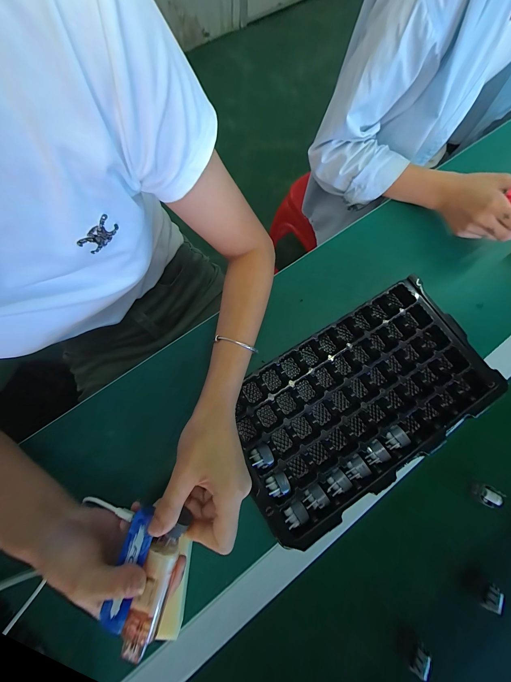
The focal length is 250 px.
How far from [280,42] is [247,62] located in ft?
1.098

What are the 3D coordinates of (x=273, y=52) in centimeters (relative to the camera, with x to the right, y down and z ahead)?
(11.5, -178.9, 152.8)

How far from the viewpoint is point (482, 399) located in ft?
1.075

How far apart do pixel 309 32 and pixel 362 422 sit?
2469mm

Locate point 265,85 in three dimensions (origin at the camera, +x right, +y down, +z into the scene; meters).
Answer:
(0.060, -1.476, 1.421)

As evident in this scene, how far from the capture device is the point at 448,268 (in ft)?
1.370

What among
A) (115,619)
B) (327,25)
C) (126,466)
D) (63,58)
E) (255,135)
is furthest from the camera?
(327,25)

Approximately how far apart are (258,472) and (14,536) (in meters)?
0.237

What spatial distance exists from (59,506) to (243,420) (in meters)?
0.211

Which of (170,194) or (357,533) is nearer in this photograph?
(170,194)

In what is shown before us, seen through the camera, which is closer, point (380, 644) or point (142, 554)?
point (142, 554)

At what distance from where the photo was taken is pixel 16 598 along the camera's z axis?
24.1 centimetres

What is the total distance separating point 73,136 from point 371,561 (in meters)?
0.604

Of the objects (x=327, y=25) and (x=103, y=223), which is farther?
(x=327, y=25)

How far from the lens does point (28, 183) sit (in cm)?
14.9

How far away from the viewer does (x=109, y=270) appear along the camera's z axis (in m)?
0.261

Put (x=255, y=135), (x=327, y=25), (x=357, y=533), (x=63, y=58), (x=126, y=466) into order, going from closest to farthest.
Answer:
(x=63, y=58)
(x=126, y=466)
(x=357, y=533)
(x=255, y=135)
(x=327, y=25)

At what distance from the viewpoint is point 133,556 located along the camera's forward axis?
0.210 meters

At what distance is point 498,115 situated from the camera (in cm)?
49.6

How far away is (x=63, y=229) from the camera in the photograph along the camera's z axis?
7.08 inches

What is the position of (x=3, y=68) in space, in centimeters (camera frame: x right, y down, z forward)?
(-11.9, -12.8, 11.6)

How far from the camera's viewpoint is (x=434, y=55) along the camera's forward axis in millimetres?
319

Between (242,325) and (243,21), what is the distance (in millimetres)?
2387
